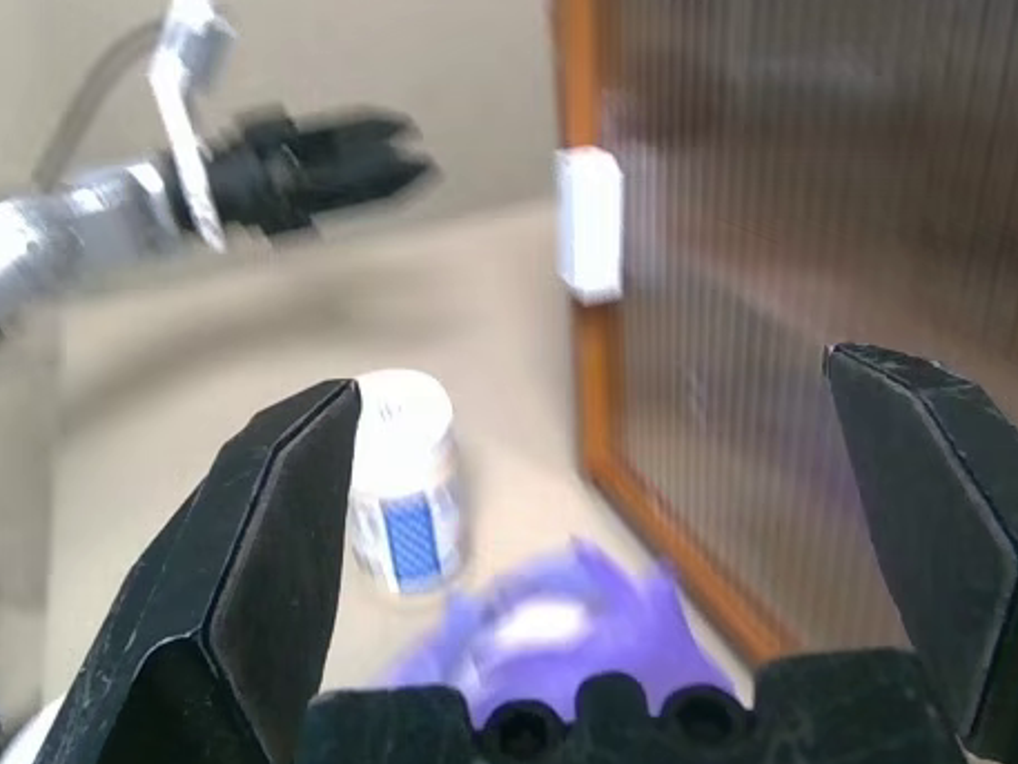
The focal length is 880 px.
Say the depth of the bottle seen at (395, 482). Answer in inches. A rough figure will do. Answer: 14 inches
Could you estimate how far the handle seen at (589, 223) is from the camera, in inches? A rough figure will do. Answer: 14 inches
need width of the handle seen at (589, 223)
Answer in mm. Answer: 28 millimeters
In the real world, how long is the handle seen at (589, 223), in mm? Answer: 66 millimeters
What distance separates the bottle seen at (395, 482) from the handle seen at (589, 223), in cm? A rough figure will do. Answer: 13 centimeters
